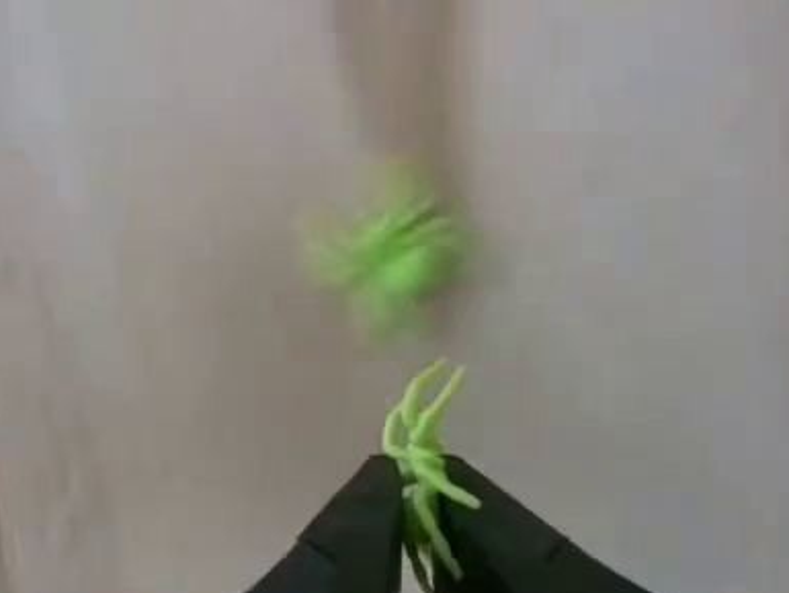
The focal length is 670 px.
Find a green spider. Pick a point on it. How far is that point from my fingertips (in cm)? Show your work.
Where the fingertips would meet: at (418, 491), depth: about 11.0 cm
Green spider: at (386, 263), depth: about 12.7 cm
Forward = object depth - fingertip depth = 12.7 - 11.0 = 1.7 cm
Right of the fingertips: about -0.4 cm
Down from the fingertips: about -4.0 cm
Total distance = sqrt(forward^2 + right^2 + down^2) = sqrt(1.7^2 + (-0.4)^2 + (-4.0)^2) = 4.4 cm
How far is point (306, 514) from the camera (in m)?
0.132
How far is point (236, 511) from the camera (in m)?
0.130
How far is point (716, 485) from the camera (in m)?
0.140
